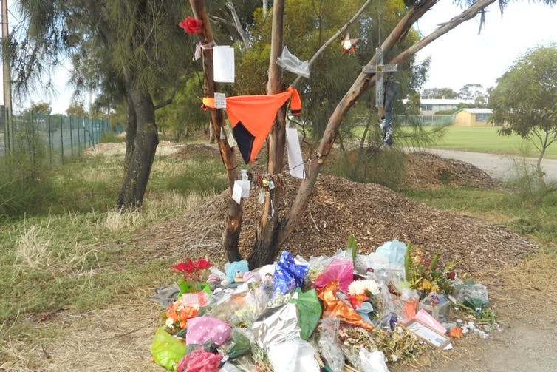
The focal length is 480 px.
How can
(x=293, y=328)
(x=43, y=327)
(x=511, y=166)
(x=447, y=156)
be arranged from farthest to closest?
(x=447, y=156) > (x=511, y=166) > (x=43, y=327) > (x=293, y=328)

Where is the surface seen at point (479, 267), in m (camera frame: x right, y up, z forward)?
(2.14, -0.86, 5.08)

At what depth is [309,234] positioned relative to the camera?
5.36 metres

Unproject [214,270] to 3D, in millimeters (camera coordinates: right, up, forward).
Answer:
(-587, -773, 4395)

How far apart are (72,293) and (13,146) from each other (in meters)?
4.74

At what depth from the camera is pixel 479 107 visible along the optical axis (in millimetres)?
71375

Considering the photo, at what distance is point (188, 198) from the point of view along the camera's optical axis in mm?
8109

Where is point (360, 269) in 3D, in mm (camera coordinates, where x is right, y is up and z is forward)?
(677, -686, 3938)

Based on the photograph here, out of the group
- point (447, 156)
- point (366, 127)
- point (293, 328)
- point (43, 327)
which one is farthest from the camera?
point (447, 156)

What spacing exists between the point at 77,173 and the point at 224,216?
7.26 metres

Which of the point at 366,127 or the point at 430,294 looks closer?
the point at 430,294

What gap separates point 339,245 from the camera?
526 centimetres

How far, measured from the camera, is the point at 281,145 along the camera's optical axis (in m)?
4.42

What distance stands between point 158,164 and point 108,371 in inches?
498

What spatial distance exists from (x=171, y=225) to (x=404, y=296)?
3.56 meters

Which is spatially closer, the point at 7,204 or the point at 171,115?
the point at 7,204

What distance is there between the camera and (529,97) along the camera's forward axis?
9906 mm

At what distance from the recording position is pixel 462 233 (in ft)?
18.9

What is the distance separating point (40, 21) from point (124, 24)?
175 cm

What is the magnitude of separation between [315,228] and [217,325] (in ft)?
7.92

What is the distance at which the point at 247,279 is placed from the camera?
3871mm

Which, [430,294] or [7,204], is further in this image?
[7,204]

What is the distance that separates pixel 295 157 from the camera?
4.39 m
